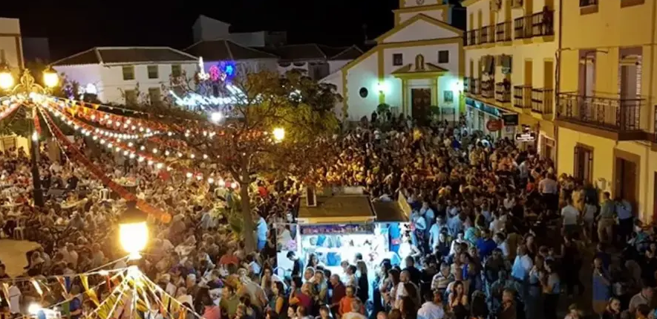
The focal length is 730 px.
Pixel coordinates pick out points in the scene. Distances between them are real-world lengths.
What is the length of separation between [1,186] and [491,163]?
14657mm

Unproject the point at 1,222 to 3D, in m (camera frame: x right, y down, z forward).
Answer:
(-8.01, 1.54, 17.39)

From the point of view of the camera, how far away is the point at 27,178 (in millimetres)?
22124

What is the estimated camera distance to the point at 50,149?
31004 mm

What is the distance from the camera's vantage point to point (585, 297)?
12.5 metres

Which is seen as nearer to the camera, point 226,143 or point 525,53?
point 226,143

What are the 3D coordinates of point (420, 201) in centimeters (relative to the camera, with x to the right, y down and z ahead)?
(196, 91, 1572)

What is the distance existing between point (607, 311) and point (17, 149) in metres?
28.1

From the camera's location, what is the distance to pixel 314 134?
21.8 meters

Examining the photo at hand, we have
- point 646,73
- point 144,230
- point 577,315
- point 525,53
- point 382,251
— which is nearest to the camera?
point 144,230

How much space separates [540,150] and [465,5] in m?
13.2

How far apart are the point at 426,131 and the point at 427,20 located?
10368mm

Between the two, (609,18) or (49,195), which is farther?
(49,195)

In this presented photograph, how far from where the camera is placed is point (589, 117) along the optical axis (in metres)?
17.7

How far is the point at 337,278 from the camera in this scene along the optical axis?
34.2 ft

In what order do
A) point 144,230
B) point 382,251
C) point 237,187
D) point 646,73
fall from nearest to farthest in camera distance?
point 144,230
point 382,251
point 646,73
point 237,187

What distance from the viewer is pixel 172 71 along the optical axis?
161ft

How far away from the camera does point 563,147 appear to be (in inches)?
801

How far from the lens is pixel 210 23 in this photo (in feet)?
202

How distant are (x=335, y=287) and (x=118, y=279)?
12.5 feet

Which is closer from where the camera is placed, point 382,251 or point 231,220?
point 382,251

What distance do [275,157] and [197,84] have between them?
2051 cm

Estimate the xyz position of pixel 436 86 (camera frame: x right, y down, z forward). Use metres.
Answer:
(6.33, -4.26, 43.39)
